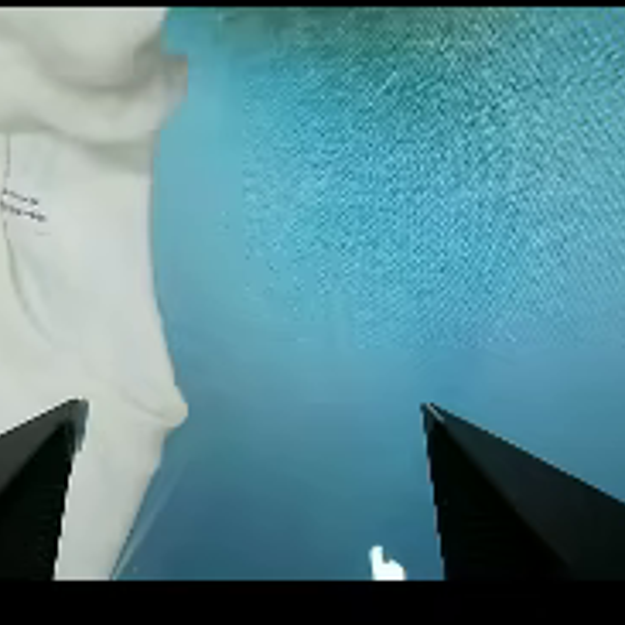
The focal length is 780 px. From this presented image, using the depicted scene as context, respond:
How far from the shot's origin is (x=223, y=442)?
297 mm

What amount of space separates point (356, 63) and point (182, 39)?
6.0 centimetres

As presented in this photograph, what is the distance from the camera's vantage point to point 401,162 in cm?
26.5

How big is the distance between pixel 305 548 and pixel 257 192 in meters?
0.137

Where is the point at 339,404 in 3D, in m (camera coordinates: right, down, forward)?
(0.010, 0.034, 0.287)

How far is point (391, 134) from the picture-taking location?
264mm

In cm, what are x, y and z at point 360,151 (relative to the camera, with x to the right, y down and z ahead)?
(1.6, -5.4, 26.6)

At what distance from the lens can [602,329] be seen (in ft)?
0.880

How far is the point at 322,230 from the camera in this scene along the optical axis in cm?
27.4

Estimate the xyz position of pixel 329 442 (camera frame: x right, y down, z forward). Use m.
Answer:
(0.006, 0.048, 0.291)

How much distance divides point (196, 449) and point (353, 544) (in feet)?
0.230

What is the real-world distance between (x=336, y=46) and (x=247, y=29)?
0.100ft

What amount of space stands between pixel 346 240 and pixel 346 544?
0.116 metres

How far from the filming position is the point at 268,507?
30.0 centimetres

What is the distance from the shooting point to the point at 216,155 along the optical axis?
27.4cm

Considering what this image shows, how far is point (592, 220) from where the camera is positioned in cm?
26.1

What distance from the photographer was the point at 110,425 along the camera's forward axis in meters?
0.302

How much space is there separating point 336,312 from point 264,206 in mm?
45
